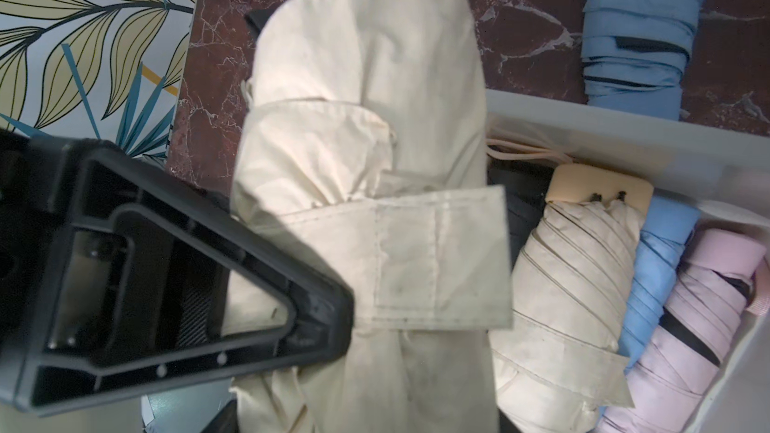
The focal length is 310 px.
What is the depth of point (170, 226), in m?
0.085
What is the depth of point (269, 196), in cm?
8.4
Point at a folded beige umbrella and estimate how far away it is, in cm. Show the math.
Pixel: (377, 154)
Edge pixels: (267, 239), (508, 239)
Span in the image = 508 − 267 = 241 px
Actual span ≈ 5.9 cm
Distance from the camera = focal length × actual span / span in the image = 310 × 5.9 / 241 = 7.6 cm
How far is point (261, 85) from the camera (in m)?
0.088
